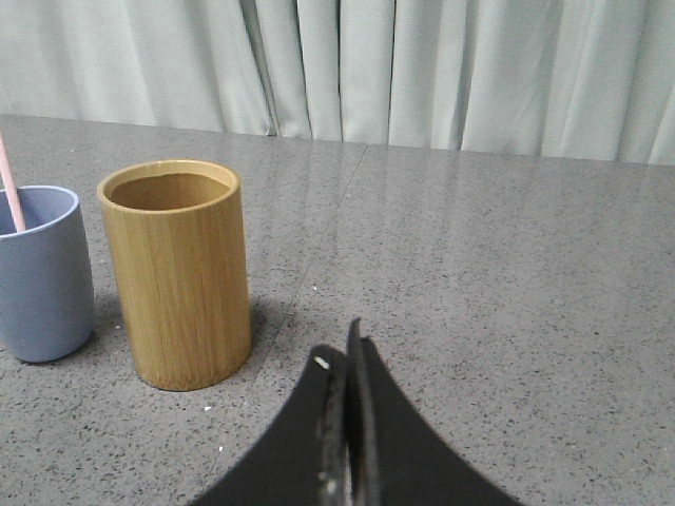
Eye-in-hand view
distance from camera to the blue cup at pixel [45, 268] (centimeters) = 32.6
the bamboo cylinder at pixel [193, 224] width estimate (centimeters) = 7.7
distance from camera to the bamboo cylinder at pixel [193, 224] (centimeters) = 28.8
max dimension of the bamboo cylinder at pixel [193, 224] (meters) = 0.151
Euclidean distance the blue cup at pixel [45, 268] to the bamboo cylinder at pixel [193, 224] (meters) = 0.112
